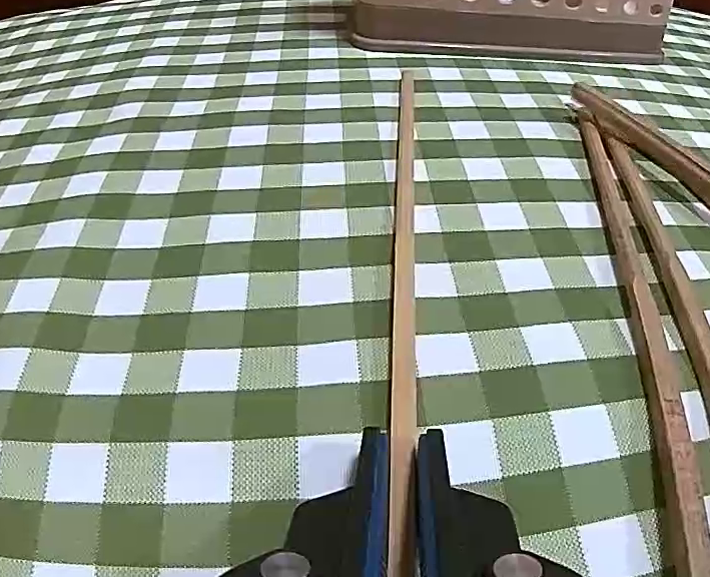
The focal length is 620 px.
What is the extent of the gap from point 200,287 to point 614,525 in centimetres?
12.5

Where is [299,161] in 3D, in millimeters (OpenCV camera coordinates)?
(-20, -46, 222)

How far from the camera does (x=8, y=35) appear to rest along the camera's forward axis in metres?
0.350

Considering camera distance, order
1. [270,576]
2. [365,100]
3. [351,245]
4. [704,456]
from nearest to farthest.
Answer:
[270,576], [704,456], [351,245], [365,100]

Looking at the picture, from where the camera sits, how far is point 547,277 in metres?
0.178

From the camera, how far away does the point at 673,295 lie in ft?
0.548

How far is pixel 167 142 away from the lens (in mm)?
234

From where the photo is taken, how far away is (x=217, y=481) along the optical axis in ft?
0.419

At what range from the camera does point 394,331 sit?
0.159m

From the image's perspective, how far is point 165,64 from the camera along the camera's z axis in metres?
0.293

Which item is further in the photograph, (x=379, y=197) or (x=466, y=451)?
(x=379, y=197)

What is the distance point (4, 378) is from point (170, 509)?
0.206 ft

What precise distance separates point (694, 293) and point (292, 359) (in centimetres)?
12.3

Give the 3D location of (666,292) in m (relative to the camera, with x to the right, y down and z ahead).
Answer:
(0.094, 0.001, 0.171)

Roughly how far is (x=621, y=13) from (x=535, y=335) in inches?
9.30

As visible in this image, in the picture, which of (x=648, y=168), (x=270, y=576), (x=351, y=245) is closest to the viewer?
(x=270, y=576)

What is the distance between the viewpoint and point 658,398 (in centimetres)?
13.6

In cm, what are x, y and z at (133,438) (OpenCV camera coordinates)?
(-5.2, 3.4, 13.5)

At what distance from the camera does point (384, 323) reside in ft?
0.537

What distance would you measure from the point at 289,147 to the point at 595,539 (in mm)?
173

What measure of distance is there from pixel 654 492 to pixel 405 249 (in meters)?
0.098

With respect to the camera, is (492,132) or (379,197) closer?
(379,197)
